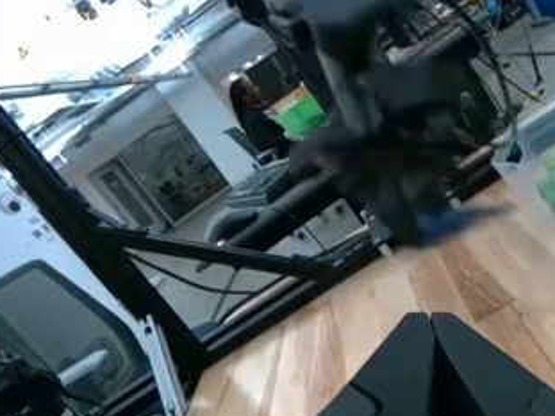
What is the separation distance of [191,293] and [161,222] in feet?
12.798

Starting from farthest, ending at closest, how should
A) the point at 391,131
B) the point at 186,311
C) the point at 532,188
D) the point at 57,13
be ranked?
the point at 57,13
the point at 186,311
the point at 532,188
the point at 391,131

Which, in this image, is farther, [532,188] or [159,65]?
[159,65]

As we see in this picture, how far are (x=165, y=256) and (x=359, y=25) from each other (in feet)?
1.473

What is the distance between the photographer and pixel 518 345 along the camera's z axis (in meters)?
0.397

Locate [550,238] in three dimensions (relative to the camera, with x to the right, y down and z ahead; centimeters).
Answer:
(24.8, 2.7, 49.4)

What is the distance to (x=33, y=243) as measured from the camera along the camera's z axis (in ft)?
13.092

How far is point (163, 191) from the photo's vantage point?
15.479 feet

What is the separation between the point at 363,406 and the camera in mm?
66

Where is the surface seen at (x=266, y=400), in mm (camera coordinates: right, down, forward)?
(-9, 196, 589)

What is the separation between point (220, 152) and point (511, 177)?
425.2 centimetres

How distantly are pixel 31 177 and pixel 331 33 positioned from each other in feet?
1.447

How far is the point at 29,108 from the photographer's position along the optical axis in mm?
4388

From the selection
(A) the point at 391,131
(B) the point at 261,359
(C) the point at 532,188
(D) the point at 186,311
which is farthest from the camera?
(D) the point at 186,311

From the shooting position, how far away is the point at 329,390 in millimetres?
528

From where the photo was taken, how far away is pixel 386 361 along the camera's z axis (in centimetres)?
7.9

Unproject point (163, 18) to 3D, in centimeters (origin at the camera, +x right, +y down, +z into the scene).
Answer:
(-79.1, -135.3, 440.5)

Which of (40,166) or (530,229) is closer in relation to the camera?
(530,229)

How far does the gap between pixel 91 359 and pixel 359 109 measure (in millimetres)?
1480

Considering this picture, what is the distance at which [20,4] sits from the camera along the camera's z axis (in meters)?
4.200

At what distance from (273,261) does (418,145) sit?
0.344m

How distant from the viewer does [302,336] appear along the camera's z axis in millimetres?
682

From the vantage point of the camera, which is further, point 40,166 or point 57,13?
point 57,13
